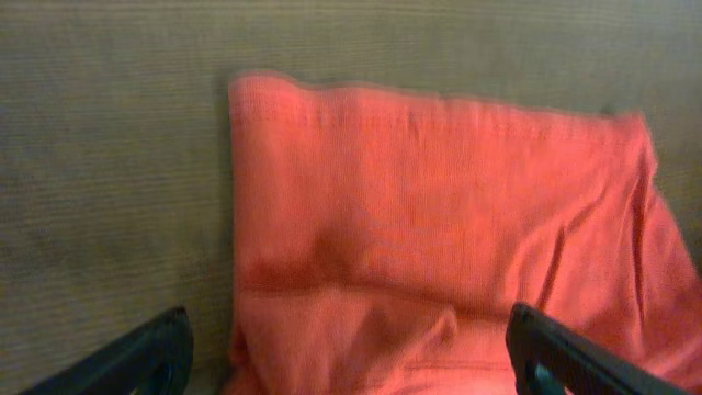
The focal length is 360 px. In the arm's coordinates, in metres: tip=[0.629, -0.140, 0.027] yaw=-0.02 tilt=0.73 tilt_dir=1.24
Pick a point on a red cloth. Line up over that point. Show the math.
Red cloth: at (432, 209)
Going straight down, the gripper lands at: (327, 315)
Gap right in the image ≈ 0.043 m
Gap up in the image ≈ 0.040 m
Image right, in the arm's axes = (cos(yaw), sin(yaw)) = (cos(-0.02), sin(-0.02)) = (1.000, -0.020)
Image up, in the arm's axes = (-sin(yaw), cos(yaw)) = (0.020, 1.000)
Move = gap right · image right + gap up · image up = 0.043 · (1.000, -0.020) + 0.040 · (0.020, 1.000) = (0.044, 0.039) m
Goal = tip + move = (0.629, -0.140) + (0.044, 0.039) = (0.673, -0.101) m
Length of the move = √(0.044² + 0.039²) = 0.059 m
Already lined up (within 0.02 m)? 0.059 ≥ 0.02, so no
